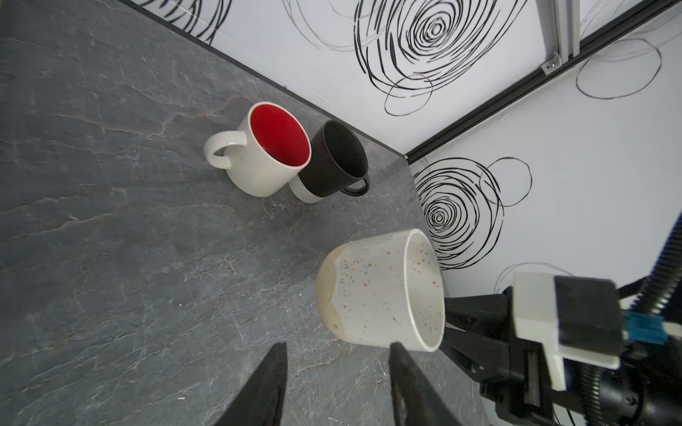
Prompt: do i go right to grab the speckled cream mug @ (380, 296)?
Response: Yep.

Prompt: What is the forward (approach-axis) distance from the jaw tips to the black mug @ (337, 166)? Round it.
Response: 24 cm.

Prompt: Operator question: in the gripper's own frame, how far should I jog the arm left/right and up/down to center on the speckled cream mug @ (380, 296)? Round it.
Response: Right 3 cm, down 4 cm.

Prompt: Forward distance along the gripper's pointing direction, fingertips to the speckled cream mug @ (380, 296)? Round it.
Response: 7 cm.

